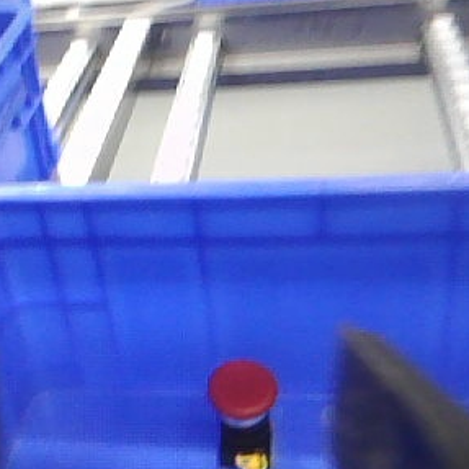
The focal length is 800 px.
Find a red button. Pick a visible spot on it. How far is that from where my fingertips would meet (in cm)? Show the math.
Where the fingertips would meet: at (161, 398), depth ≈ 11.7 cm
Red button: at (242, 386), depth ≈ 43.0 cm
Ahead = object depth - fingertip depth = 43.0 - 11.7 = 31.3 cm
Right of the fingertips ≈ 4.5 cm
Down from the fingertips ≈ 7.8 cm
Straight-line distance = √(ahead² + right² + down²) = √(31.3² + 4.5² + 7.8²) = 32.6 cm
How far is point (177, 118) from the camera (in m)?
0.86
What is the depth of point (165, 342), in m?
0.50
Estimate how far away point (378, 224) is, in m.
0.43
